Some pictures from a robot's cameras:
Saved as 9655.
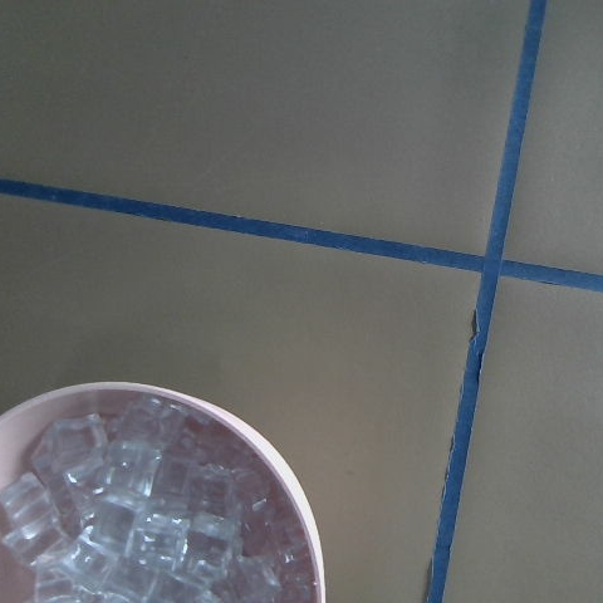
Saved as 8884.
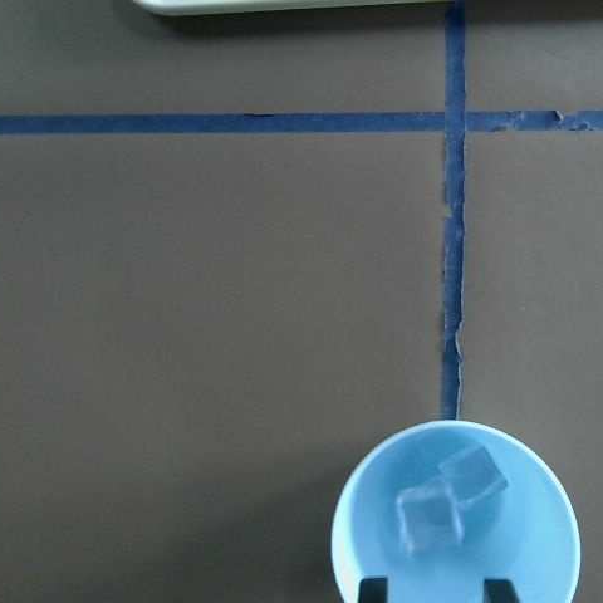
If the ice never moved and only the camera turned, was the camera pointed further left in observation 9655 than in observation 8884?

no

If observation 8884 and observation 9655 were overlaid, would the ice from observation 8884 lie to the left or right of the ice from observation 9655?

right

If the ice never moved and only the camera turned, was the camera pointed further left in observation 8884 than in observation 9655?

yes

